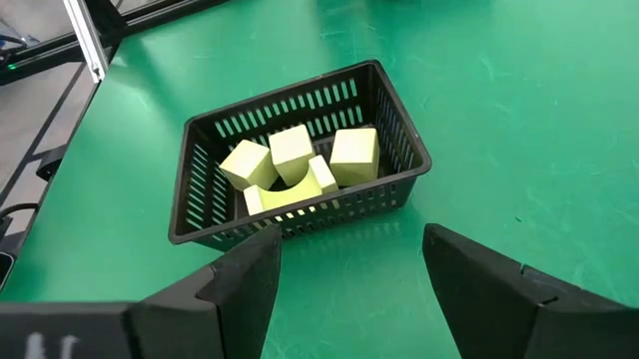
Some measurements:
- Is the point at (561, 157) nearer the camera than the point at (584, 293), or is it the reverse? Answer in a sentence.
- Depth-wise, of the point at (561, 157) and the point at (584, 293), the nearer is the point at (584, 293).
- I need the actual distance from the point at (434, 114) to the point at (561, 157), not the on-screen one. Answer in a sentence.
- The real-world distance between the point at (434, 114) and the point at (561, 157) is approximately 9.2 centimeters.
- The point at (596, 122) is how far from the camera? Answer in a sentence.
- The z-distance from the camera to the point at (596, 122) is 22.0 centimeters.
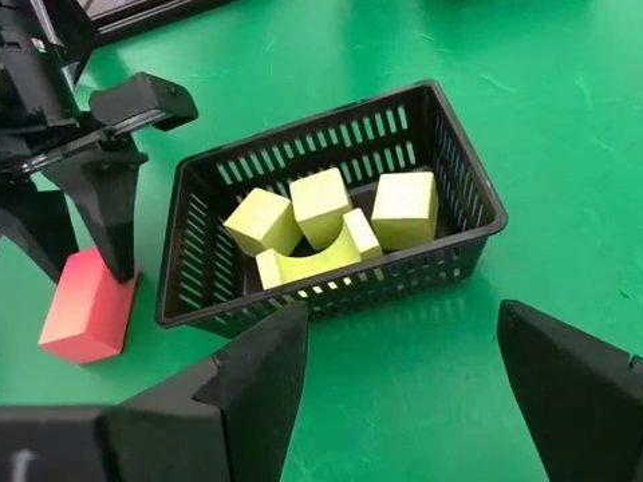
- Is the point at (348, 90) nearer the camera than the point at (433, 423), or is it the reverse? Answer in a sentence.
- Depth-wise, of the point at (348, 90) and the point at (433, 423), the nearer is the point at (433, 423).
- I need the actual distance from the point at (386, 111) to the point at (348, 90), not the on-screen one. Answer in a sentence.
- The real-world distance between the point at (386, 111) and the point at (348, 90) is approximately 12.3 centimeters.
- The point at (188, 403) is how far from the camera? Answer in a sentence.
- The z-distance from the camera to the point at (188, 403) is 6.0 centimeters.
